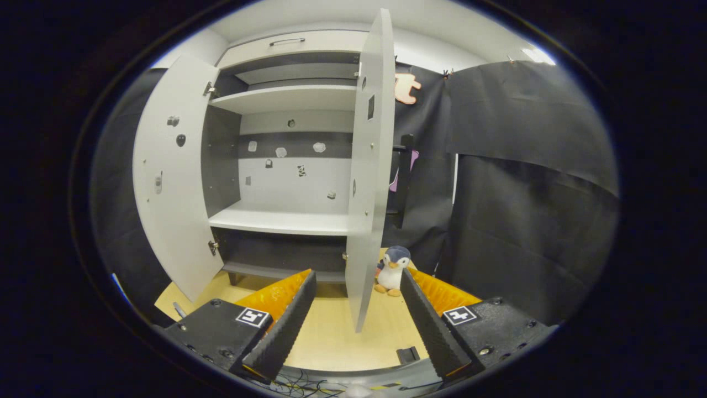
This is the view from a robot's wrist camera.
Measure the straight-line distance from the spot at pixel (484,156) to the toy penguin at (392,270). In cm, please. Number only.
76
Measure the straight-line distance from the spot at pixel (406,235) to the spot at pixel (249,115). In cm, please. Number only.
116
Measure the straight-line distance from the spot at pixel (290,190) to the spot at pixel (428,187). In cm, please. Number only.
80
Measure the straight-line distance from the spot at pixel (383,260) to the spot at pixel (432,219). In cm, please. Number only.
61
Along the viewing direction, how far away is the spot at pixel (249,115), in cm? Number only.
56
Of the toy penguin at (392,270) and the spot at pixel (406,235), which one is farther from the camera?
spot at pixel (406,235)
